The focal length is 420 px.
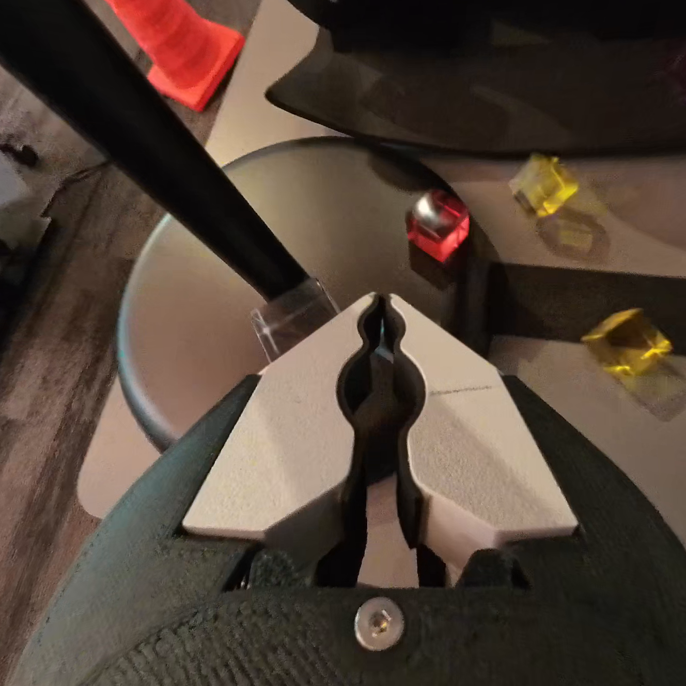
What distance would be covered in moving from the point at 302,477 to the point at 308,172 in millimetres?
244

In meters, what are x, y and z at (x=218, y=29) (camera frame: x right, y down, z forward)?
(-0.412, -1.065, 1.443)

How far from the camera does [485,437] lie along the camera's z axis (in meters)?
0.078

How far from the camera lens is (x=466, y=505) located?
2.62 inches

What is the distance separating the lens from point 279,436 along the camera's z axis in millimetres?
83

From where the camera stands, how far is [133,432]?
286 mm

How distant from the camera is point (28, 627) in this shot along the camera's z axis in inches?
40.03

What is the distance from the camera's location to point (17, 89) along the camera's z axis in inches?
71.11

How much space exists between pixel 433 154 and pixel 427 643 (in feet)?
1.002

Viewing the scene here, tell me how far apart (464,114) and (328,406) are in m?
0.274

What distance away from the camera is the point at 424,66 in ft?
1.022

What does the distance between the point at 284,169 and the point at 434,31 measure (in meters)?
0.166

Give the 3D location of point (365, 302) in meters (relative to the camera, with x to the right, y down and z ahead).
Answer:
(0.008, -0.012, 0.125)

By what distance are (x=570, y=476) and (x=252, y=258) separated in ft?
0.569

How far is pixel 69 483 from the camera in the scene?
111.2 cm

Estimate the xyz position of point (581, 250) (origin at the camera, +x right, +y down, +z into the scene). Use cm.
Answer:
(14.8, -5.7, 24.1)

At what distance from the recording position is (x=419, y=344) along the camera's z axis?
0.106 metres

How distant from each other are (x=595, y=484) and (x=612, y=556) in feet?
0.041
